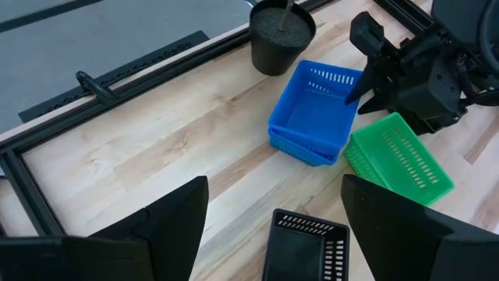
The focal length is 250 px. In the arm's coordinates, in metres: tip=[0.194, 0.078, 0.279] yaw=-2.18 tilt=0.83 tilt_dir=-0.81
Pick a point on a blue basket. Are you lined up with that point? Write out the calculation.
Blue basket: pixel (310, 120)
Spot straight below the gripper: (218, 242)
Gap right in the picture ≈ 0.156 m
Gap up in the picture ≈ 0.211 m
Picture right, in the arm's axes = (cos(yaw), sin(yaw)) = (cos(-2.18), sin(-2.18)) = (-0.572, -0.820)
Picture up, in the arm's axes = (-sin(yaw), cos(yaw)) = (0.820, -0.572)
Move = gap right × picture right + gap up × picture up = 0.156 × (-0.572, -0.820) + 0.211 × (0.820, -0.572) = (0.084, -0.249) m
Goal = tip + move = (0.194, 0.078) + (0.084, -0.249) = (0.278, -0.171) m
Distance to move = √(0.084² + (-0.249)²) = 0.263 m
Lined up (within 0.02 m)? 0.263 ≥ 0.02, so no
